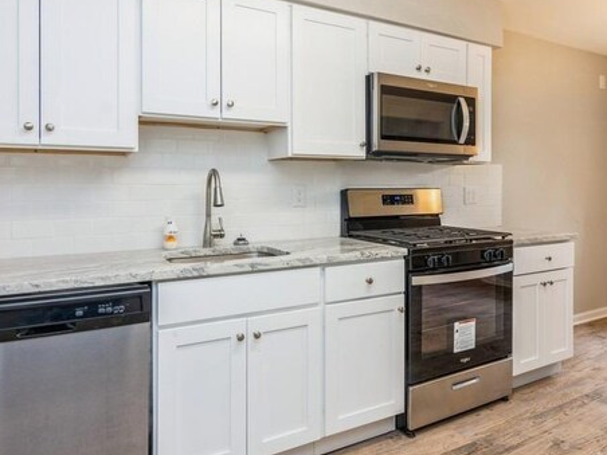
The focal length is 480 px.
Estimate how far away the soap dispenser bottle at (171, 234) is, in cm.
233.6
